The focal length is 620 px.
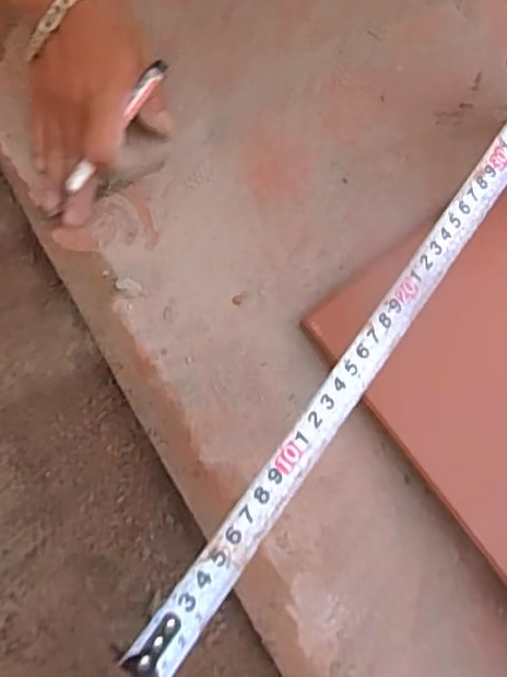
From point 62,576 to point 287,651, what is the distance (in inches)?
5.94

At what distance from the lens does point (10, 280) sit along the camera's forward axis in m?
0.471

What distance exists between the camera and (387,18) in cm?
45.9

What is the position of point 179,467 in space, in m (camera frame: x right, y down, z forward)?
(-0.047, 0.075, 0.438)

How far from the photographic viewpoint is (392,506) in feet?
1.431

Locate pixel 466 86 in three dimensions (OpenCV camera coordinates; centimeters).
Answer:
(16.7, -19.8, 45.2)

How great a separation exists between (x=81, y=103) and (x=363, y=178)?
0.680 feet

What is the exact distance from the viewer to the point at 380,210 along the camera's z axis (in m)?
0.446

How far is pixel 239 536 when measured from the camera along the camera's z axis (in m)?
0.298

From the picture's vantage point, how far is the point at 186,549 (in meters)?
0.454

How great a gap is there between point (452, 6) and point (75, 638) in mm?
529

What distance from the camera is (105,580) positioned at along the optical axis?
459 mm

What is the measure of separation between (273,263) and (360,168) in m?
0.097

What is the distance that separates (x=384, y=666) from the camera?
0.434 m

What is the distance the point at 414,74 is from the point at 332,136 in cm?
8.5

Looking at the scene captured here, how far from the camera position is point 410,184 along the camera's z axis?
45.0 cm

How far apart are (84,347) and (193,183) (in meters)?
0.143

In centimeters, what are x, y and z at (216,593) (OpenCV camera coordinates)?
(-1.4, 9.9, 29.4)
